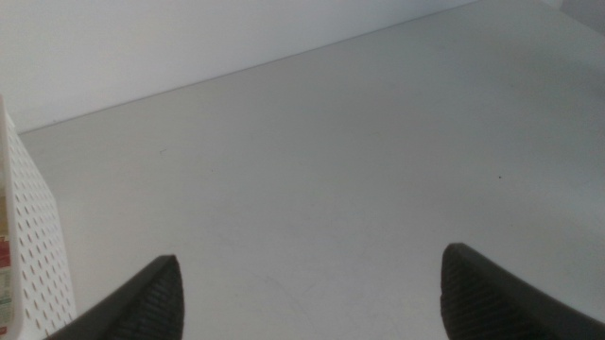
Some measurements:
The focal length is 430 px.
1. How far does the camera sit from the spot at pixel (83, 18) (millimetres)? Leave out the unit.
509
2. How far does the camera sit from the spot at pixel (399, 69) (millimetres)? Leave out the unit.
638
3. How far does the camera sit from the spot at pixel (243, 135) (millimetres)? Leave out the unit.
563
